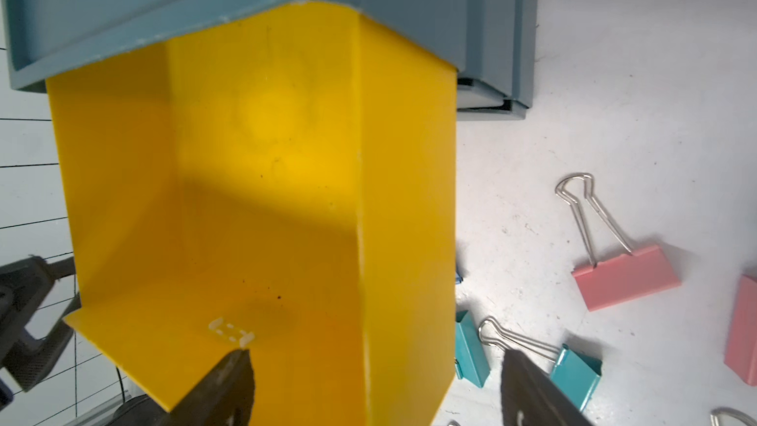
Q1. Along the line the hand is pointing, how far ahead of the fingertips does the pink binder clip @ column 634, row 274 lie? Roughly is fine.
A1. approx. 10 centimeters

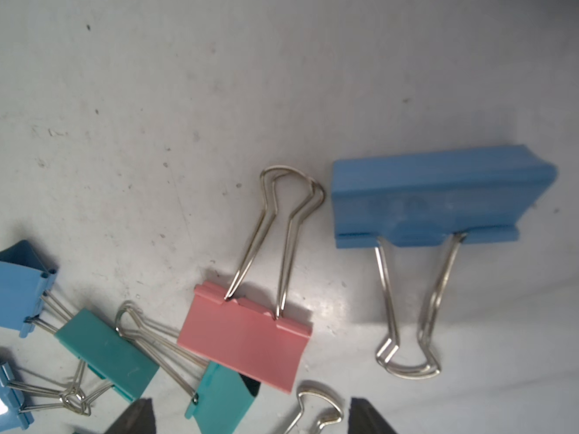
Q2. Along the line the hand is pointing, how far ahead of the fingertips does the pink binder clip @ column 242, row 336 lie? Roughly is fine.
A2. approx. 3 centimeters

